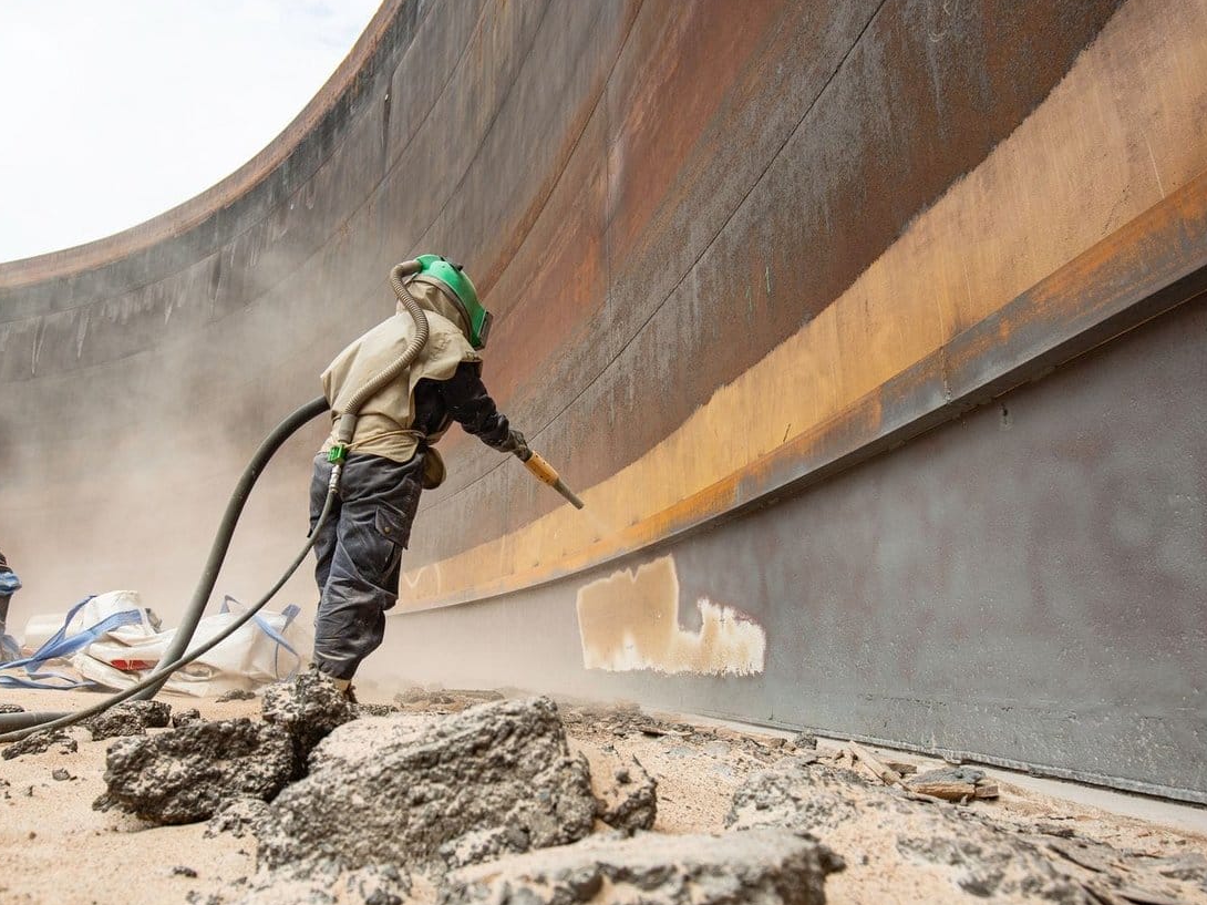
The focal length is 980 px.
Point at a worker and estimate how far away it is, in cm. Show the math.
Position in the image: (396, 456)
Endpoints: (326, 672), (456, 265)
Size in the image = sqrt((456 - 326)**2 + (672 - 265)**2) = 427 px
True size ~ 165.3 cm
Depth = focal length * true size / size in the image = 980 * 165.3 / 427 = 379.4 cm
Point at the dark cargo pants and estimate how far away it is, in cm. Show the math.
Position in the image: (361, 555)
Endpoints: (338, 676), (379, 456)
Size in the image = sqrt((379 - 338)**2 + (676 - 456)**2) = 224 px
True size ~ 83.2 cm
Depth = focal length * true size / size in the image = 980 * 83.2 / 224 = 364.0 cm
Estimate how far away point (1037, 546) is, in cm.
242.0
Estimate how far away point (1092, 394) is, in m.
2.293
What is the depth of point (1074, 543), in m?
2.327
